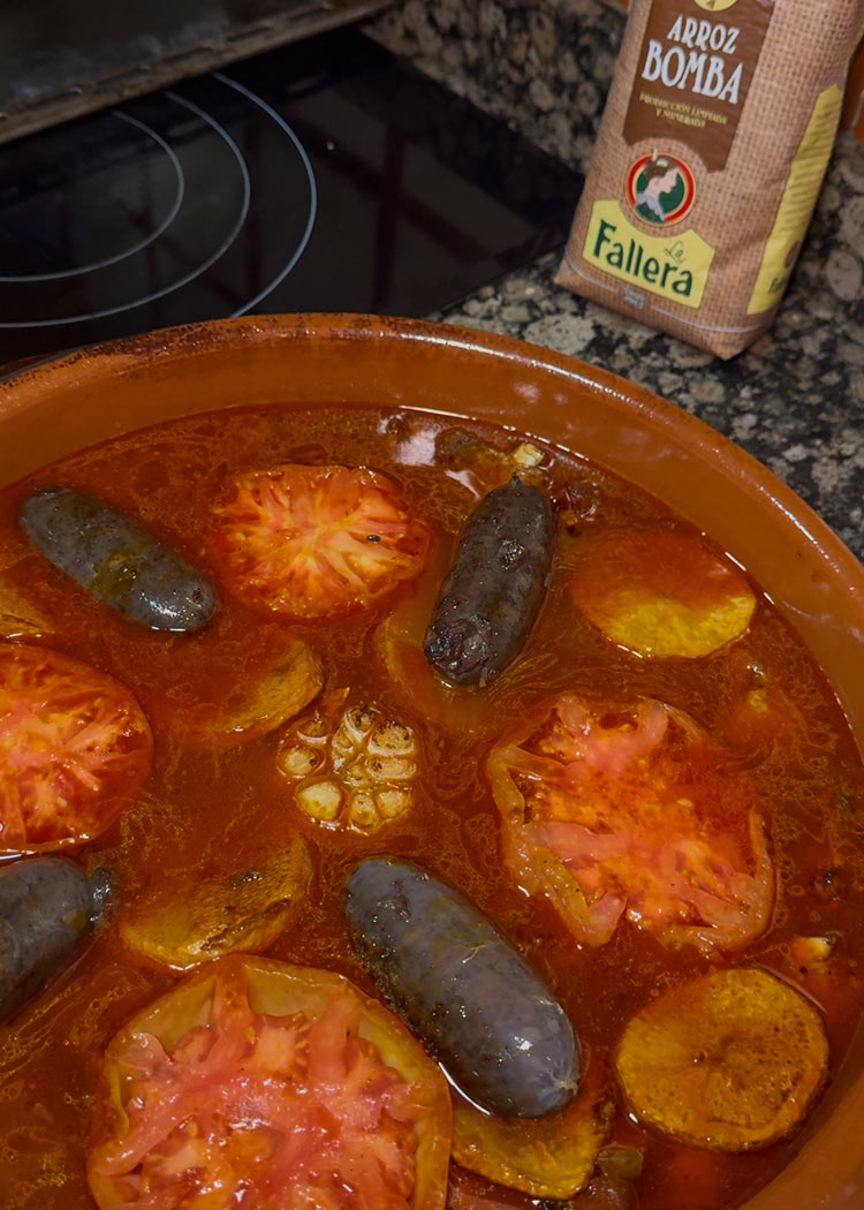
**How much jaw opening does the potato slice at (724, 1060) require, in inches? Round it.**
2 inches

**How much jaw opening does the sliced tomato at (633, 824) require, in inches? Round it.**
3 inches

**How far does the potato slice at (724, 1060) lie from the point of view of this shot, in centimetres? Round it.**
46 centimetres

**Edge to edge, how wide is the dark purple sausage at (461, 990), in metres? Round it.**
0.03 metres

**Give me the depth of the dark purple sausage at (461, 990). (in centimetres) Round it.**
45 centimetres

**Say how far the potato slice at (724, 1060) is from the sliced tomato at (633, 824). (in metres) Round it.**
0.07 metres

